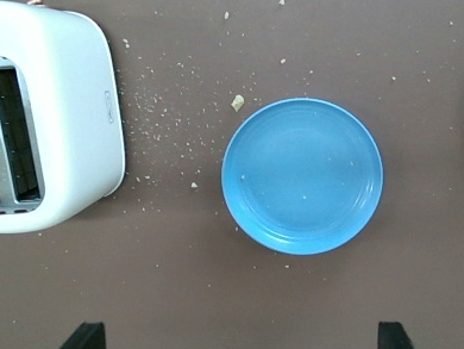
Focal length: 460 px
Would you say my fingertips are to the right of the blue plate at [301, 170]? Reply YES or NO.
Answer: NO.
Quick one: is the gripper right or left of the toaster at [37, 62] in the frame?
Answer: Right.
Is advancing the gripper 40 cm too little to take its fingertips up to the toaster at [37, 62]? Reply YES or NO.
Answer: NO.
